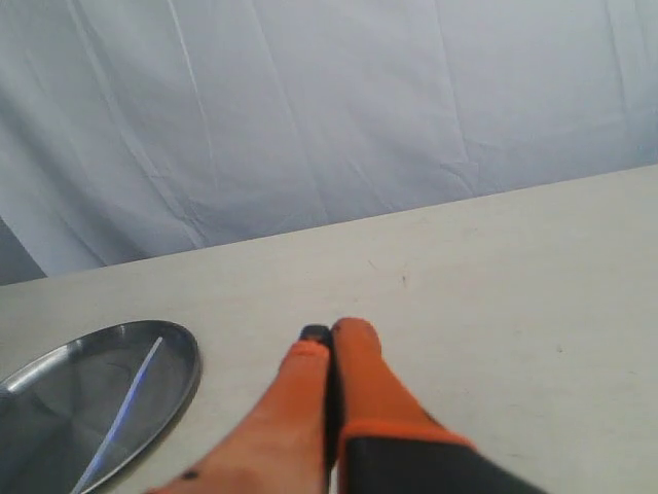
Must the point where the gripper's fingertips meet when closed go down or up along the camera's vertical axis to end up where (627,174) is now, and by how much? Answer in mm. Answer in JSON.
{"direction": "up", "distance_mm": 97}

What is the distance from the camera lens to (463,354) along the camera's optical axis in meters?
0.417

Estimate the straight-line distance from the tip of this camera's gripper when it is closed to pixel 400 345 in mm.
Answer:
341

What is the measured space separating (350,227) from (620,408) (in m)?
0.419

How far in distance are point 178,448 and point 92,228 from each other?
0.683 meters

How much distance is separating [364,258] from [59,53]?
1.992 ft

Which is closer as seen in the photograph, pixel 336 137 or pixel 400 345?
pixel 400 345

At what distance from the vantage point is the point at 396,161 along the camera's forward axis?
794mm

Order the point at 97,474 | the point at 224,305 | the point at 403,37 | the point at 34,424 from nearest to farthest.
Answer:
the point at 97,474 → the point at 34,424 → the point at 224,305 → the point at 403,37

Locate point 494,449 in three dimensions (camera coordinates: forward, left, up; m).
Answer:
(0.330, -0.108, -0.143)

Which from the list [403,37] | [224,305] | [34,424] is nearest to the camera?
[34,424]

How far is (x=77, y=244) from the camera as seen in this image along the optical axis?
100.5cm

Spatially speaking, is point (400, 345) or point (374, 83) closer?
point (400, 345)

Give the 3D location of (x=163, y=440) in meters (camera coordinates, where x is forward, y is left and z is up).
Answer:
(0.423, 0.135, -0.177)

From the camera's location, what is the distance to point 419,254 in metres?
0.582

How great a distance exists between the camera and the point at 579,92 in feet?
2.285

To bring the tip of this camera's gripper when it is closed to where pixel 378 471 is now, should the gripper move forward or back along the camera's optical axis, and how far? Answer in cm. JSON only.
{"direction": "back", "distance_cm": 5.7}

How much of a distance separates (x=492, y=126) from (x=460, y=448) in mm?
726

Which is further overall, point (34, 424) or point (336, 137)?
point (336, 137)

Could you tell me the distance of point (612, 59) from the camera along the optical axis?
67.0cm

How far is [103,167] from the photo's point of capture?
91.2 centimetres

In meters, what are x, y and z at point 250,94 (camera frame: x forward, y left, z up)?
(0.792, 0.120, 0.207)

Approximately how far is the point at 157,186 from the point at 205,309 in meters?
0.383

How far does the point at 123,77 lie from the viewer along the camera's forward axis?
2.691ft

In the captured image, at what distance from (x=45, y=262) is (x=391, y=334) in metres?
0.850

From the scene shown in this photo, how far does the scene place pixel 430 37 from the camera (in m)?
0.701

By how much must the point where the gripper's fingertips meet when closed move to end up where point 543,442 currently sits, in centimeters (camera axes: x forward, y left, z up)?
(20.4, -13.5, -10.2)
